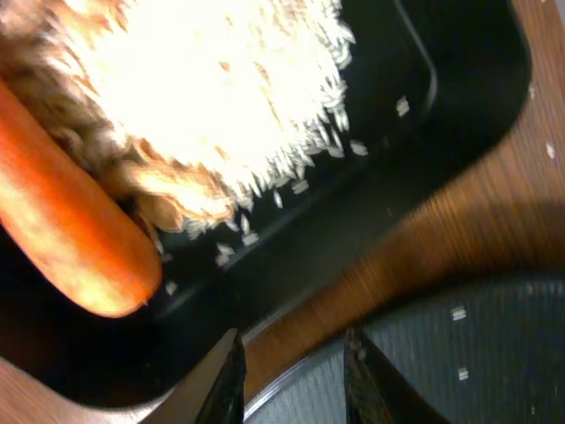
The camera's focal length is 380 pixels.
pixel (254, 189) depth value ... 0.159 meters
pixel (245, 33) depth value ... 0.135 meters
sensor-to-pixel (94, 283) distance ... 0.125 meters
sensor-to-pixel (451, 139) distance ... 0.140 meters
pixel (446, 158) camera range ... 0.134 meters
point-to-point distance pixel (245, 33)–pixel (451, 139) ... 0.084 meters
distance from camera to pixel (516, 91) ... 0.122 meters
